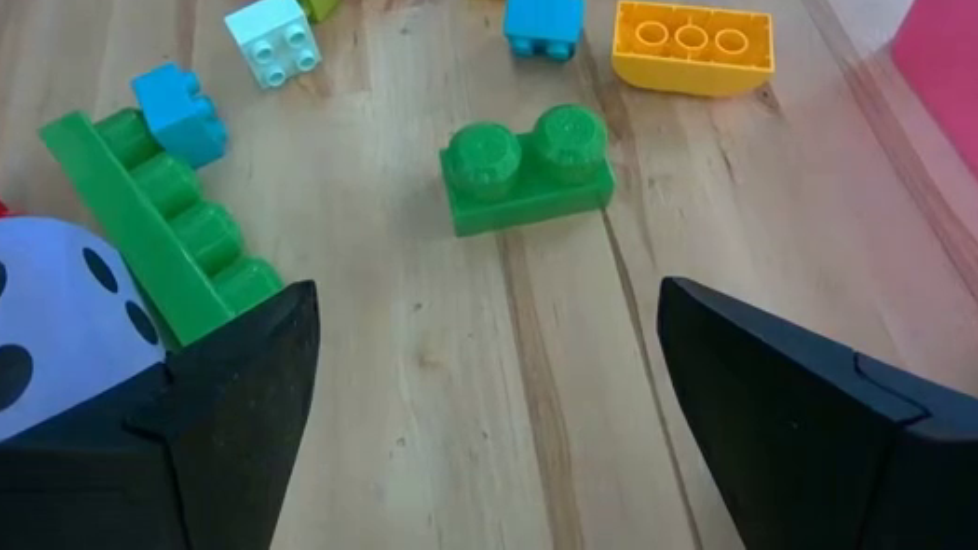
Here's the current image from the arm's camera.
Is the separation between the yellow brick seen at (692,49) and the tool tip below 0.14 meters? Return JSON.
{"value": false}
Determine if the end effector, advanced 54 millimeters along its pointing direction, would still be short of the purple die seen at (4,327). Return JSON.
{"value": false}
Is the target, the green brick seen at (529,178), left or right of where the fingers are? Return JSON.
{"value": "right"}
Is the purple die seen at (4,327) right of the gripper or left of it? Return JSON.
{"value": "left"}
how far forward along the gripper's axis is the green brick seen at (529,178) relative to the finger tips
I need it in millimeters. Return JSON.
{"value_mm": 121}
